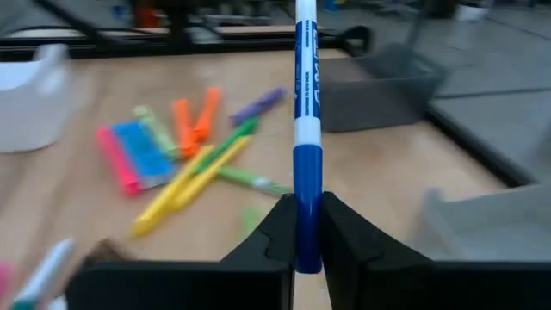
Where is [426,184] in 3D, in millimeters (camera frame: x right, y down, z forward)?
(176, 33, 326)

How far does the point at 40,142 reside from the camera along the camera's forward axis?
1.061ft

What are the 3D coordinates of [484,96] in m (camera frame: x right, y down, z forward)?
(1.705, -0.487, 2.264)

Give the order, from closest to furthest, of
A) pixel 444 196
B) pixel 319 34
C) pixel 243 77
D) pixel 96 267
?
pixel 96 267, pixel 444 196, pixel 243 77, pixel 319 34

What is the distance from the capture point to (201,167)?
12.28 inches

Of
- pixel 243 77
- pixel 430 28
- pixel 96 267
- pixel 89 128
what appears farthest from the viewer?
pixel 430 28

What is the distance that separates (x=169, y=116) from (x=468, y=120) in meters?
2.178

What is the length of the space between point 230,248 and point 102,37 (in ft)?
1.639

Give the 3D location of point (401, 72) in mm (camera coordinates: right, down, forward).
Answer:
(202, -134, 446)

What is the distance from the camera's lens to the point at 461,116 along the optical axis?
6.524 ft

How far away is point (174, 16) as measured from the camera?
0.538m

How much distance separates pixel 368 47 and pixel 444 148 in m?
0.344

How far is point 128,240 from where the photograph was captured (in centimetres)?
24.6

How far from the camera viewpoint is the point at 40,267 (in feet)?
0.724

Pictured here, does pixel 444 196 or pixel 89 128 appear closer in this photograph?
pixel 444 196

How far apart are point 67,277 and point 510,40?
4.740 metres

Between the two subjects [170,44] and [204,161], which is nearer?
[204,161]

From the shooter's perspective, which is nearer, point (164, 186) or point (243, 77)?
point (164, 186)

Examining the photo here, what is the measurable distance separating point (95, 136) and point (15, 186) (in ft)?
0.317

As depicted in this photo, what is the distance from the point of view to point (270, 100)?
42.5 centimetres

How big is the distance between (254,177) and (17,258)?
212 millimetres

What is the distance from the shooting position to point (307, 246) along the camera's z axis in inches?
3.62

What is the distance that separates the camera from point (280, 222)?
76 mm
